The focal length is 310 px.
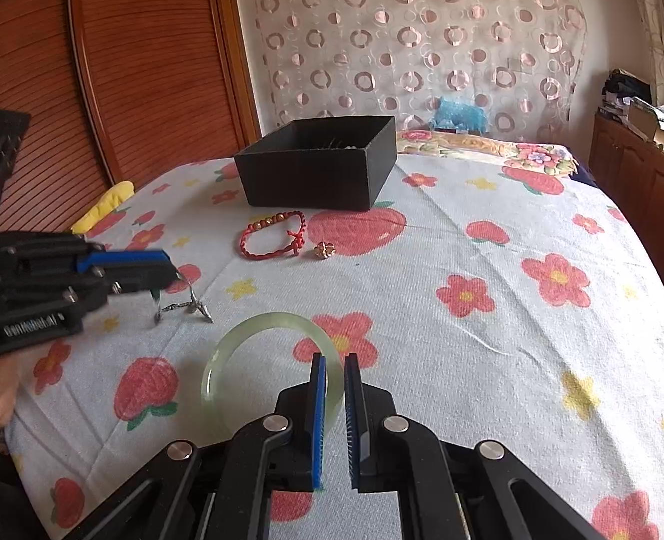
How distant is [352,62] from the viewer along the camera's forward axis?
176.1 cm

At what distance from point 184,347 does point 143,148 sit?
102.6cm

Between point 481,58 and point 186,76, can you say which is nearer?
point 186,76

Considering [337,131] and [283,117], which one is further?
[283,117]

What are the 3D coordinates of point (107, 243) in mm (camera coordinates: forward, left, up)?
(311, 280, 38)

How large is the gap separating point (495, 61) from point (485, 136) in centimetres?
53.3

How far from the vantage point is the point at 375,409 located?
3.39 inches

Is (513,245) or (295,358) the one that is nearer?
(295,358)

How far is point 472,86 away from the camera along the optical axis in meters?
1.606

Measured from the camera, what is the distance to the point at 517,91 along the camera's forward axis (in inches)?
57.66

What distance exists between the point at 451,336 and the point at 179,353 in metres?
0.157

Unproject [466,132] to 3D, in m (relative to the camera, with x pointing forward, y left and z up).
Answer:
(1.620, -0.814, 0.848)

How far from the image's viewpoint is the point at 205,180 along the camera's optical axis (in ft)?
1.317

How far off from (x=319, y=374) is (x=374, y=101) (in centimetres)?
218.7

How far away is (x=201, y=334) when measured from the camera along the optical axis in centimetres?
17.6

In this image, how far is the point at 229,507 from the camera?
47 mm

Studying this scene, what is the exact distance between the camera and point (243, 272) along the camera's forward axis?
21.8 centimetres

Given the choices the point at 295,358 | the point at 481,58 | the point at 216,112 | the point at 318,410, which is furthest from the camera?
the point at 481,58

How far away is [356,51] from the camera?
1699mm

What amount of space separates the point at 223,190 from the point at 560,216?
1.207 feet

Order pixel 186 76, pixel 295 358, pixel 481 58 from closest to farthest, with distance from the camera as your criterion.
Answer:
pixel 295 358
pixel 186 76
pixel 481 58

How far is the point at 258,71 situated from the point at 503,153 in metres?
1.874

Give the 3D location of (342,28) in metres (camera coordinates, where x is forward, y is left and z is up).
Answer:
(1.613, -0.065, 1.635)
